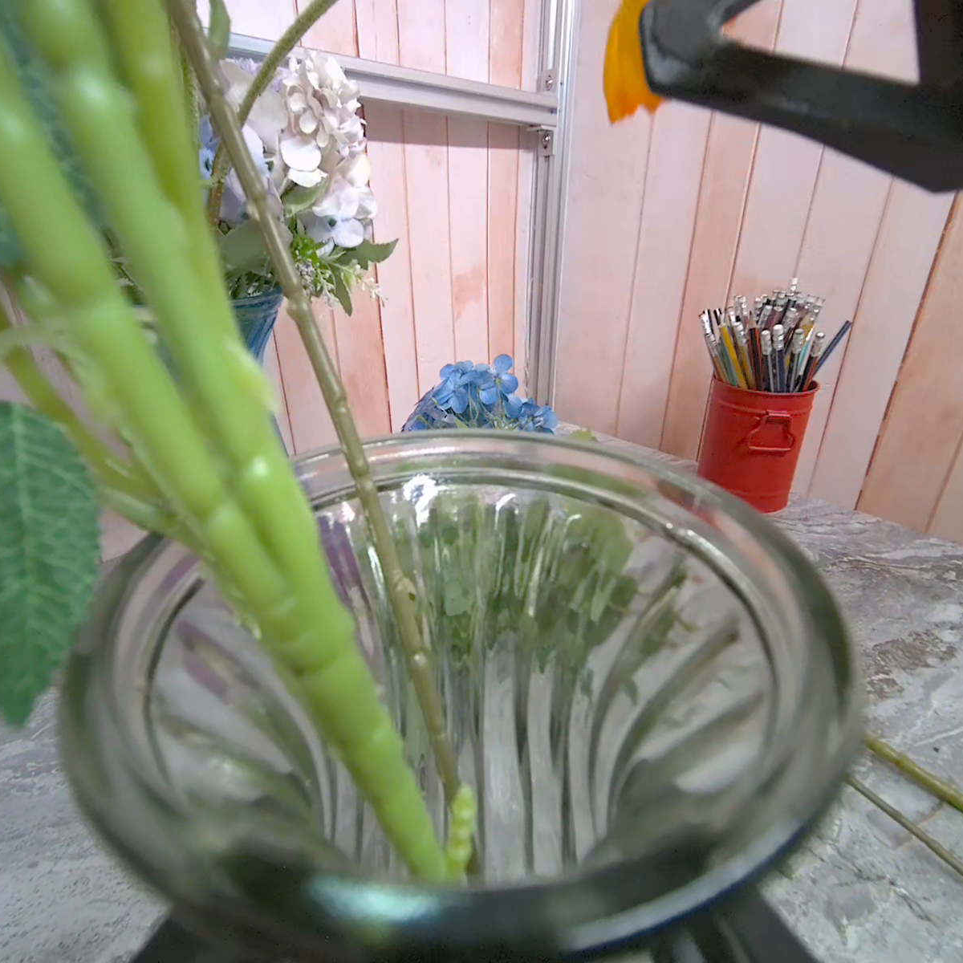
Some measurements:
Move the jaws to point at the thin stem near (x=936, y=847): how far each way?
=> 213 mm to the right, 156 mm down
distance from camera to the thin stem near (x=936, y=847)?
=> about 243 mm
